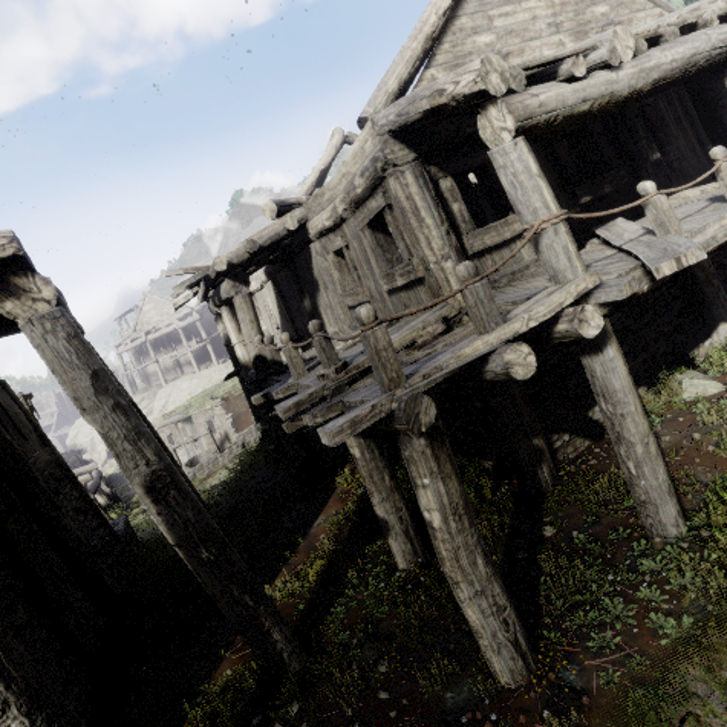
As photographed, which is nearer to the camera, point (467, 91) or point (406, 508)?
point (467, 91)

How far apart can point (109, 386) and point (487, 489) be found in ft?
17.6

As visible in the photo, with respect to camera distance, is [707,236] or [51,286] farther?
[707,236]

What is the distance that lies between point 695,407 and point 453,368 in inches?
215

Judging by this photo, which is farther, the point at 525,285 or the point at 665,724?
the point at 525,285

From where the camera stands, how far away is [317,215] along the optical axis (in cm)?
1051

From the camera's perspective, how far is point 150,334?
4706 centimetres

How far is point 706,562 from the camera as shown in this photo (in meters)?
4.84

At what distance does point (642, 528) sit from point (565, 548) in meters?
0.89

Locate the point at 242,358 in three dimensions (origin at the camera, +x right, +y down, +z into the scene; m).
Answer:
(-3.16, -0.18, 12.97)

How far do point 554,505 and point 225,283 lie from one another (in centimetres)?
781

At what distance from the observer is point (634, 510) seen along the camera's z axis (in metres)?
6.04

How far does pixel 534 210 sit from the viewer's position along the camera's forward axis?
16.7 feet

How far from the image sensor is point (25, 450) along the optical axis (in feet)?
35.9

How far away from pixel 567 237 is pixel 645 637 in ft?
12.4

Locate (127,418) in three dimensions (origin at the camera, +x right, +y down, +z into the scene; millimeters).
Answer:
(-2462, 550, 5282)

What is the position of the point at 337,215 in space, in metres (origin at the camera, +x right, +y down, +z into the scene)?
(-0.50, -2.90, 9.28)

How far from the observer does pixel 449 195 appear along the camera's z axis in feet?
23.7

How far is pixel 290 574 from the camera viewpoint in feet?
25.1

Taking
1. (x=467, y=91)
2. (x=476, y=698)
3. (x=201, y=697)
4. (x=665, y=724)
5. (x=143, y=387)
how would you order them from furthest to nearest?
1. (x=143, y=387)
2. (x=201, y=697)
3. (x=467, y=91)
4. (x=476, y=698)
5. (x=665, y=724)

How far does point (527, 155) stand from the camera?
5.04 metres

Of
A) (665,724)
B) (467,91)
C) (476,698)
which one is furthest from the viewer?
(467,91)

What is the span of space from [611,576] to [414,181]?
5.33 m
